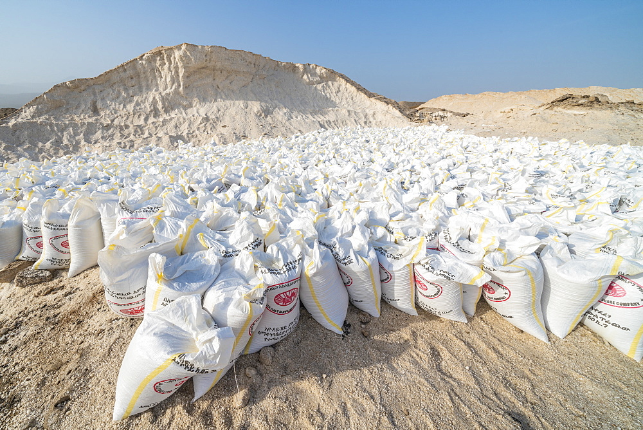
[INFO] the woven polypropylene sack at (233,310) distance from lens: 1.4 m
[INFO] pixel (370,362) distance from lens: 1.7 m
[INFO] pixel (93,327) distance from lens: 1.8 m
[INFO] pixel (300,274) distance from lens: 1.7 m
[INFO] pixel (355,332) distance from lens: 1.9 m
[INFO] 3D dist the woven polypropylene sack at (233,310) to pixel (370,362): 0.8 m
